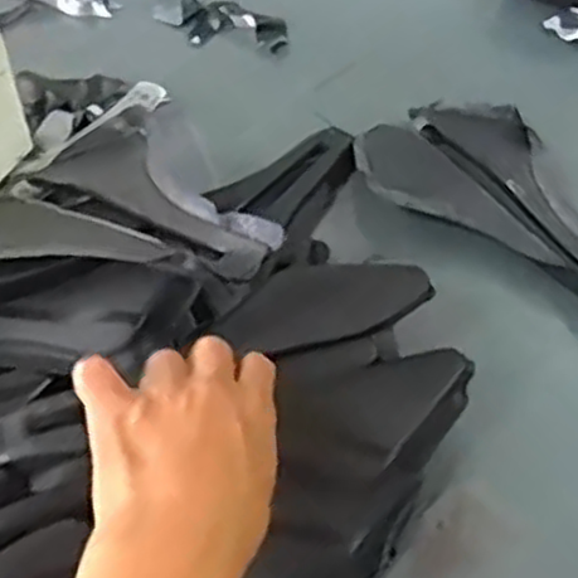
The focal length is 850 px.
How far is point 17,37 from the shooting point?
0.794 metres

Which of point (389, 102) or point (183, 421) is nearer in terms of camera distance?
point (183, 421)

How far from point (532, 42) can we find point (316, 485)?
51.8 centimetres

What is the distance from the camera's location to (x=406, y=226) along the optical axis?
58.2 cm

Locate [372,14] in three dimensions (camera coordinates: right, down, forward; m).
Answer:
(0.088, -0.295, 0.883)

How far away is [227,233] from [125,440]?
6.08 inches

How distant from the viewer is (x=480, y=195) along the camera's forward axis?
600mm

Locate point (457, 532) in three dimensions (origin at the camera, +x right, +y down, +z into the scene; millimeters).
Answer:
(92, 128, 474)

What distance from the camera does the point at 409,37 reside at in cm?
86.9

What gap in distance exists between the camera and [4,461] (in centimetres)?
43.0

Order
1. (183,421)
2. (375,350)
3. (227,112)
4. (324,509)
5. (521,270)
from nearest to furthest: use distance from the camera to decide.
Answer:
(183,421) → (324,509) → (375,350) → (521,270) → (227,112)

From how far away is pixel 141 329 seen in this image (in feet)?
1.598

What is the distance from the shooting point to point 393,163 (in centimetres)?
61.7

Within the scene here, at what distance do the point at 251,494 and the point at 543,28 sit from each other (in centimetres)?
57.7

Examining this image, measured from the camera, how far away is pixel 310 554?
43.2 cm

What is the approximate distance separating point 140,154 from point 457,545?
0.304m

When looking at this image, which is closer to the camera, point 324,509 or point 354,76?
point 324,509

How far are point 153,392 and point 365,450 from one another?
117 millimetres

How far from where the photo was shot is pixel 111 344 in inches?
18.93

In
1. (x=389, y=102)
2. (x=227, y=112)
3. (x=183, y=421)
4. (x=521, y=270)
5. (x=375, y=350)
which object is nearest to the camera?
(x=183, y=421)

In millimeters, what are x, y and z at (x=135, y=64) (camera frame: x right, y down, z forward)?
(-130, -192, 733)

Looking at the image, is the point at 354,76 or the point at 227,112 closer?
the point at 227,112

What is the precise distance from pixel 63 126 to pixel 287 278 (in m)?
0.255
